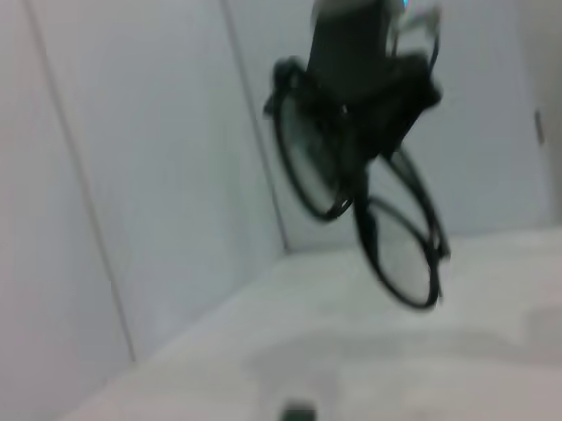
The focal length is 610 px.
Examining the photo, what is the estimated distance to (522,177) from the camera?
81.7cm

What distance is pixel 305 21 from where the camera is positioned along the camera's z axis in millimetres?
863

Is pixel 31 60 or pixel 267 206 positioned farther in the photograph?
pixel 267 206

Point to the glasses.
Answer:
[358,205]

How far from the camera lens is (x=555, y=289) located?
0.603m

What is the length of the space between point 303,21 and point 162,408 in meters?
0.567

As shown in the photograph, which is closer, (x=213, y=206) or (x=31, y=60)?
(x=31, y=60)

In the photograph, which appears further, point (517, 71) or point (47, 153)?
point (517, 71)

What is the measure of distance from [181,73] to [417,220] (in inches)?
15.24

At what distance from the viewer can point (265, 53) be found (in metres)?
0.903

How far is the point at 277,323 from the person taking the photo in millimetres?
674

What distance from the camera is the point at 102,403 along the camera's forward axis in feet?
1.835

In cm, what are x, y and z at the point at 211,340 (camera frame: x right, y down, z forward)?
(-7.5, 14.1, 66.2)

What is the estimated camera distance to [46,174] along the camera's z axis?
56.5 centimetres

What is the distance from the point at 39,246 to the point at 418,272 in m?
0.432

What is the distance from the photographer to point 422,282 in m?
0.705

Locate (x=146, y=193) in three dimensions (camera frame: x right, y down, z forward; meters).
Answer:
(-0.152, -0.019, 0.691)

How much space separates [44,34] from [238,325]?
1.195ft
